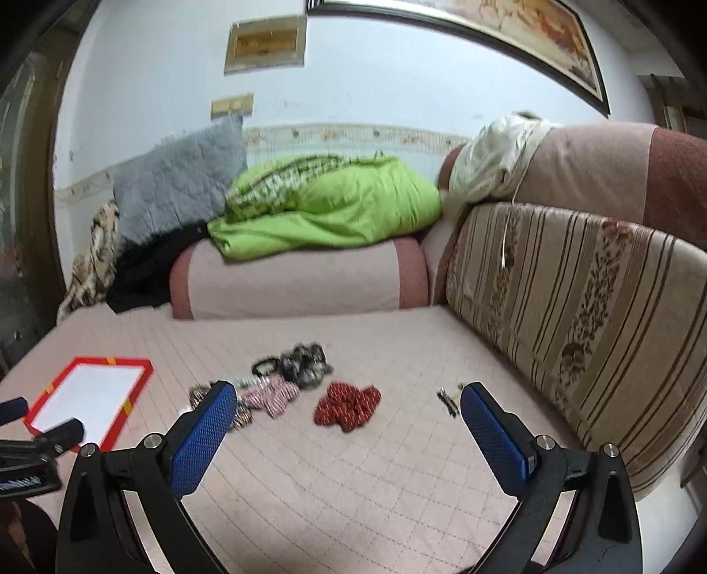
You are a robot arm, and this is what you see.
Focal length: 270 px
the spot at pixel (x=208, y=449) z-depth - 3.0 in
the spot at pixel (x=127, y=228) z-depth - 27.1 in
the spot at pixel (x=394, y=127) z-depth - 34.0 in
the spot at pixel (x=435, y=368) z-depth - 19.9 in
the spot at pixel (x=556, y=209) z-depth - 14.5 in
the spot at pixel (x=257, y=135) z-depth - 32.0 in
